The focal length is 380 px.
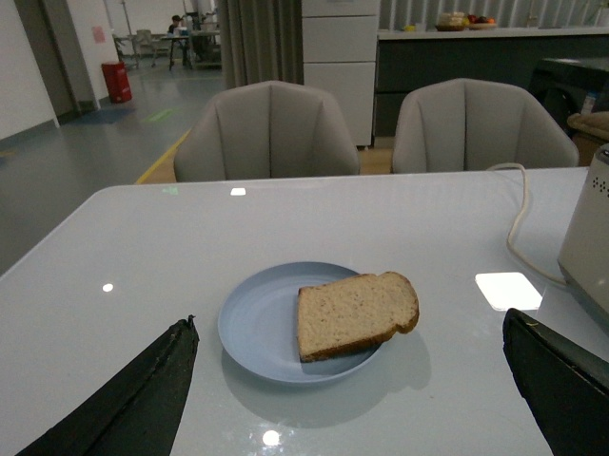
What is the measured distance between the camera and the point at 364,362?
364mm

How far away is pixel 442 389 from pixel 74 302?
1.567ft

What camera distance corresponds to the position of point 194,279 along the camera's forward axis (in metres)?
0.545

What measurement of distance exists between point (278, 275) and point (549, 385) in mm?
439

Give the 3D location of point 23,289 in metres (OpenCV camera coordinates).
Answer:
(-0.410, 0.082, 0.549)

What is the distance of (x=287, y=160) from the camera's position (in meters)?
1.020

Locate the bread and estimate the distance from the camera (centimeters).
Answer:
[352,312], 42.0 centimeters

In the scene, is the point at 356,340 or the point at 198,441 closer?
the point at 198,441

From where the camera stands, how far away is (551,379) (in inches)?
3.20

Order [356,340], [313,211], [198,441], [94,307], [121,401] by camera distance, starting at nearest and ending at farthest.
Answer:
[121,401] < [198,441] < [356,340] < [94,307] < [313,211]

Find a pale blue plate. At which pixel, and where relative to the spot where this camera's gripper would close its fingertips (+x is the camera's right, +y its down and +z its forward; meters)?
(259,324), offset (-0.062, 0.087, 0.349)

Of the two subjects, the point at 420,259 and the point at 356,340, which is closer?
the point at 356,340

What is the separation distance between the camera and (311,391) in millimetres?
374

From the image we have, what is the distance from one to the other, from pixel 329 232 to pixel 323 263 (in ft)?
0.476

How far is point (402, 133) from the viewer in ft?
3.169

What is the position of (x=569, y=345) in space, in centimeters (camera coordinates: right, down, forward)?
(5.9, 2.5, 8.4)

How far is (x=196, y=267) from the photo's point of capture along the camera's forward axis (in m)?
0.573

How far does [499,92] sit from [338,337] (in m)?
0.912

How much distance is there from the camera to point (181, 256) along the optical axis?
60.6 cm
